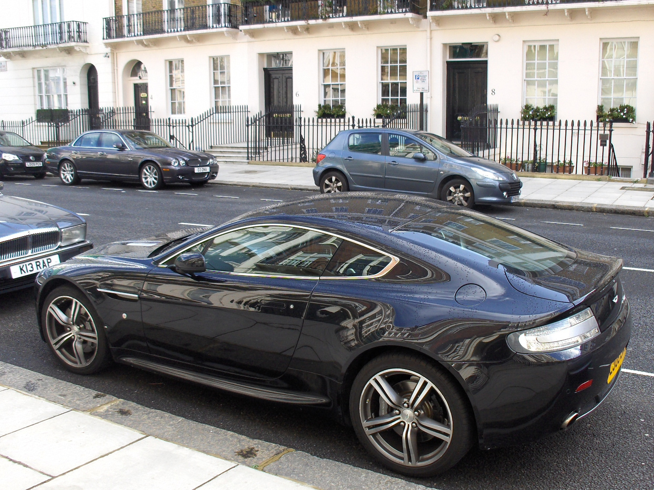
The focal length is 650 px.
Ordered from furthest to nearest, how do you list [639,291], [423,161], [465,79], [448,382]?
[465,79], [423,161], [639,291], [448,382]

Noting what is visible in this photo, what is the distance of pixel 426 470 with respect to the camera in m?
3.54

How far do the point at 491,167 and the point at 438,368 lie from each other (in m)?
10.3

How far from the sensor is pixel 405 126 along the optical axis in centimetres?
2145

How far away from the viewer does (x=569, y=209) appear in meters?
13.7

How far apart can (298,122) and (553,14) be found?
8.92 meters

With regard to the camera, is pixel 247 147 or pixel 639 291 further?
pixel 247 147

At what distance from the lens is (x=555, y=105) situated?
1973 cm

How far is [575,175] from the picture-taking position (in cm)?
1755

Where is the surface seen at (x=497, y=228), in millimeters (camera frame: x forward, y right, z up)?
(4458, 1169, 116)

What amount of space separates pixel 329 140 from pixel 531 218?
1205 cm

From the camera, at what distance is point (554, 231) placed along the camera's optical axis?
10812mm

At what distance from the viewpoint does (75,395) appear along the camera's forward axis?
14.9ft

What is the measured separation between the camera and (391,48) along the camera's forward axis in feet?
72.4

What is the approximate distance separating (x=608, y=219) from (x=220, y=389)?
10203 mm

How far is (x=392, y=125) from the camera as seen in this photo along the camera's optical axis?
71.1 feet

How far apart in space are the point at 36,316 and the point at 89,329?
637mm

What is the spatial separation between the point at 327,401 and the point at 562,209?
11.2 m

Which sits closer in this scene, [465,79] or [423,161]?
[423,161]

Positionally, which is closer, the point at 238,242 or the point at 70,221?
the point at 238,242

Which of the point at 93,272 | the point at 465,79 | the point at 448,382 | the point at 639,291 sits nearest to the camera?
the point at 448,382

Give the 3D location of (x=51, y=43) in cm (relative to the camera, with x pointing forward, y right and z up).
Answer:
(2886, -1221, 893)

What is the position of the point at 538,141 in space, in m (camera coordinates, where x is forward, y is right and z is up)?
(19.84, 6.46, 3.16)
